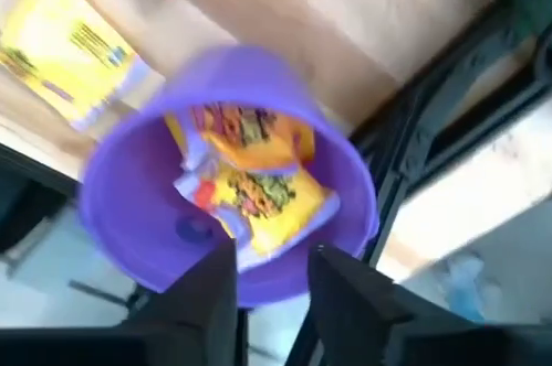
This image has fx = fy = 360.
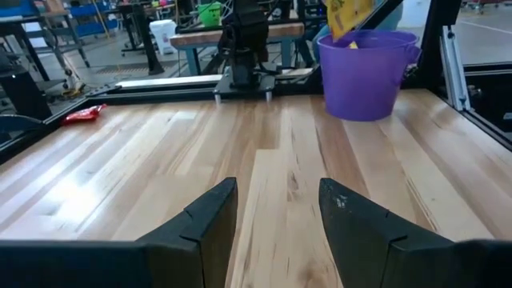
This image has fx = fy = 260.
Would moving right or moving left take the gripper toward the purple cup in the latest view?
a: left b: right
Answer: b: right
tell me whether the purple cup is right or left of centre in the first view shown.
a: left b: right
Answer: a: left
